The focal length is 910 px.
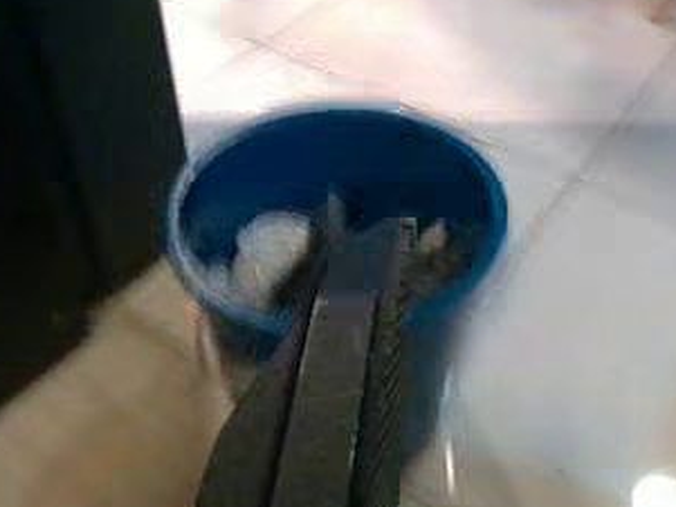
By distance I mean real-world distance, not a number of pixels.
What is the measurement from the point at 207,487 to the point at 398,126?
78.7cm

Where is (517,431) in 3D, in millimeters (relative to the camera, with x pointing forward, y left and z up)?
(918, -179, -176)

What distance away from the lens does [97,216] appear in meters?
0.94

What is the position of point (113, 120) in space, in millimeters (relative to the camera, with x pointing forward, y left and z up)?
(899, 212, 130)

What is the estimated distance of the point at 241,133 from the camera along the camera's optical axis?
822 mm

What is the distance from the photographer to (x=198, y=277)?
2.312 feet

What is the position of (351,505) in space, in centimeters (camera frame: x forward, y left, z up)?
(7.4, -0.1, -1.9)

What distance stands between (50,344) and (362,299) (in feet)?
3.03

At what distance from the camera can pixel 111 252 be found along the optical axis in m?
0.98

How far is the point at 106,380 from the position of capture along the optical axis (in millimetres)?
975

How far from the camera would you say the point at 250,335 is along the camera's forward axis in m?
0.70

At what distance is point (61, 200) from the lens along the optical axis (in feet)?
2.92

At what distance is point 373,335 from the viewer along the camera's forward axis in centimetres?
8.7

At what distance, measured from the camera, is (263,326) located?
680mm
